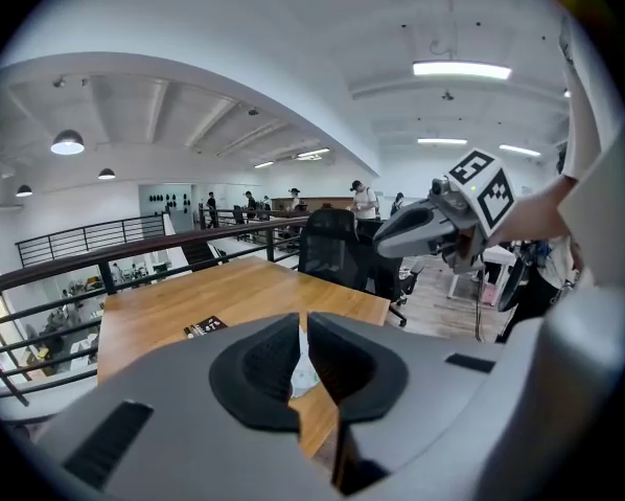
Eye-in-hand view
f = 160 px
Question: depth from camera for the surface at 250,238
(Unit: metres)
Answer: about 4.12 m

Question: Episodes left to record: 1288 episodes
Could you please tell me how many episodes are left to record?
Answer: 1288 episodes

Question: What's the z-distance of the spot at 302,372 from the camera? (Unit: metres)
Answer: about 0.34 m

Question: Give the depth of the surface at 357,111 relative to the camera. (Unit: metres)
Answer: about 2.75 m

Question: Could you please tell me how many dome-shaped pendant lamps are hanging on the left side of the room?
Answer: Three

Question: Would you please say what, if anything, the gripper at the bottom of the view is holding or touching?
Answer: Something whitish is visible between the jaws, but it's unclear whether they are touching it.

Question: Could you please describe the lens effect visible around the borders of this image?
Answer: The view is a wide fisheye one, with curved distortion and dark corners.

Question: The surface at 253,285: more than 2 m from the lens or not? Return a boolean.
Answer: false

